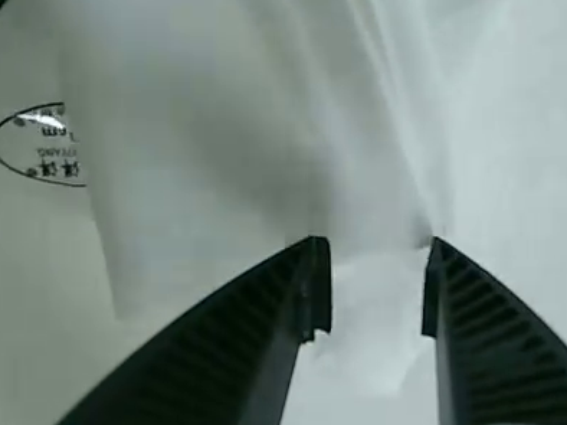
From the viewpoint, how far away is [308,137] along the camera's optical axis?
145 mm

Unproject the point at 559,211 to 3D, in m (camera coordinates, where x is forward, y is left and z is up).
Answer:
(0.160, -0.071, 0.000)

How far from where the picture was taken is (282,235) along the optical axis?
15.8 centimetres

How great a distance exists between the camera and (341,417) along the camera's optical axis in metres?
0.198

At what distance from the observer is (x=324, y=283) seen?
132 mm

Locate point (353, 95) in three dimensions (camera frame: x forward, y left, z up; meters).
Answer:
(0.138, -0.015, 0.025)

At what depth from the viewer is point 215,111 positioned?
0.481ft

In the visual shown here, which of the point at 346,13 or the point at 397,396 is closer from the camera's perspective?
the point at 346,13

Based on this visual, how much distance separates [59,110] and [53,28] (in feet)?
0.073

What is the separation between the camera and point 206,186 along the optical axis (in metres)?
0.156

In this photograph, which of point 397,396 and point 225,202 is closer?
point 225,202

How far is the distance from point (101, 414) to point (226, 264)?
0.246 feet

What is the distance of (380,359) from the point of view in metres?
0.178

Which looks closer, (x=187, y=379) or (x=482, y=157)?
(x=187, y=379)

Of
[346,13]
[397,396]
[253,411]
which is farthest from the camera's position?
[397,396]

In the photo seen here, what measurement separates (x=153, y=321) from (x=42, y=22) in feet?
0.256

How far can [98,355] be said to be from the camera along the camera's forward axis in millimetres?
196

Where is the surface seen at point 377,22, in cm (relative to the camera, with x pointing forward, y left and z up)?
(13.0, -1.9, 3.9)

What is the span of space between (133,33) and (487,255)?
0.103 m

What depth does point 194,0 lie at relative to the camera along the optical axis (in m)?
0.136

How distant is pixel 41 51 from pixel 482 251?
11.9 centimetres

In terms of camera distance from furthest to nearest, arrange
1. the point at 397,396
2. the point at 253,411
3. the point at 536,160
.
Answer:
the point at 397,396 > the point at 536,160 > the point at 253,411
